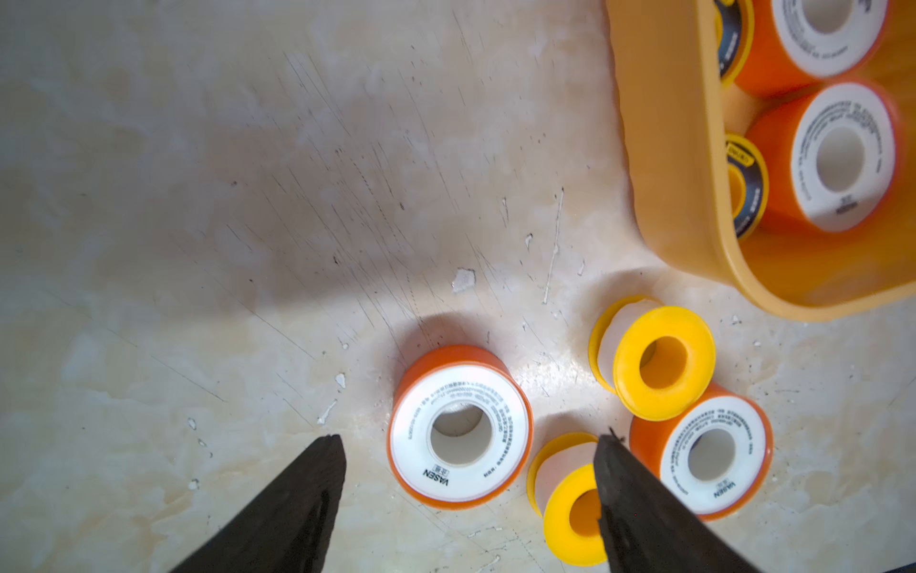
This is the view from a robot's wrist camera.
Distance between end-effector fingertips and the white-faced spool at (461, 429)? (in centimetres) 8.4 cm
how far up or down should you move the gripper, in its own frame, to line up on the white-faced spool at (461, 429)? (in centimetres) 6.0 cm down
